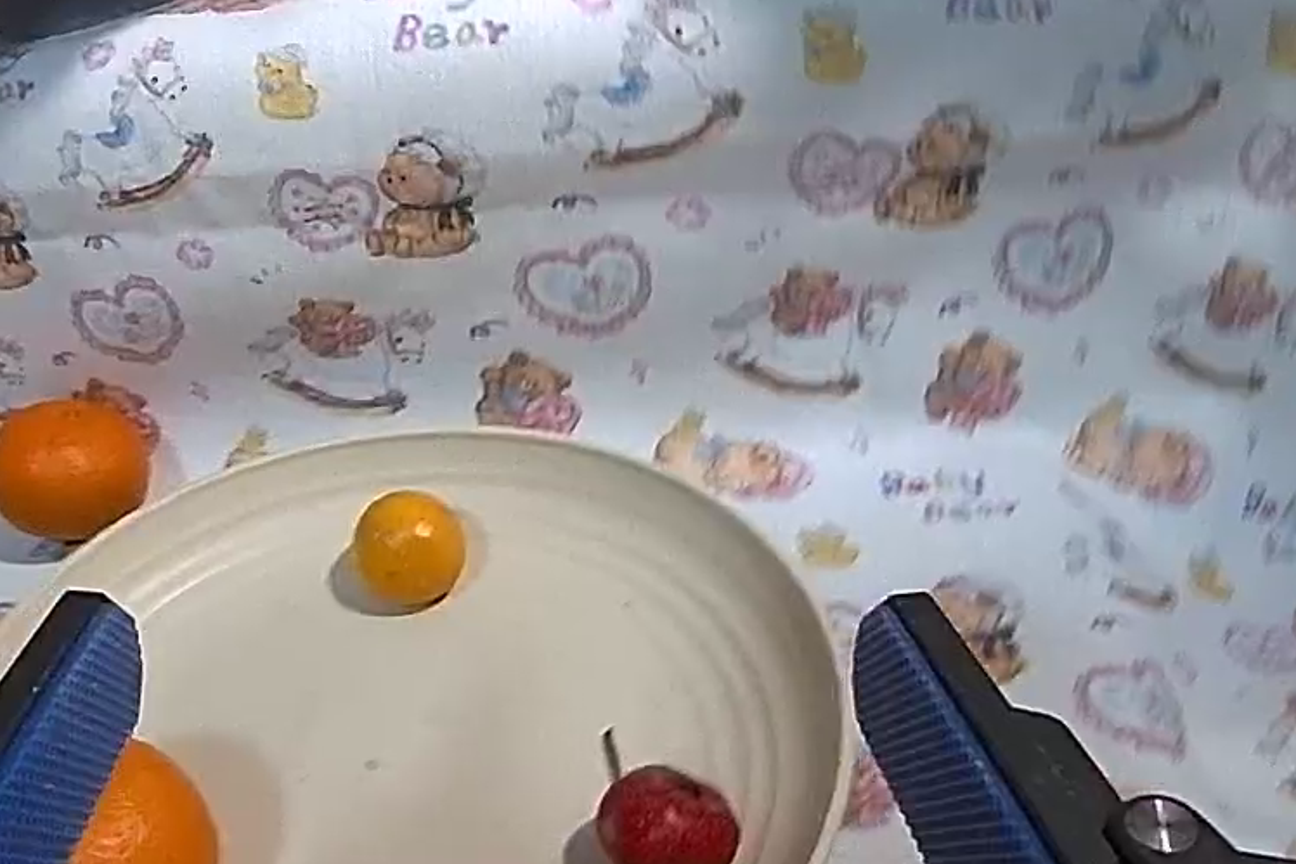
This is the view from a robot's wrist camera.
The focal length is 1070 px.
The gripper's maximum opening is 5 centimetres. Is the small yellow fruit located at column 408, row 542 too wide to go between the fingers? Return JSON. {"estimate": false}
which way would the plate located at column 397, row 778 have to go, left or right, to be in the middle of the frame horizontally? Return JSON. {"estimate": "right"}
The small yellow fruit located at column 408, row 542 won't move. To reach it, does the plate located at column 397, row 778 go up or down in the image? Return JSON. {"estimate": "up"}
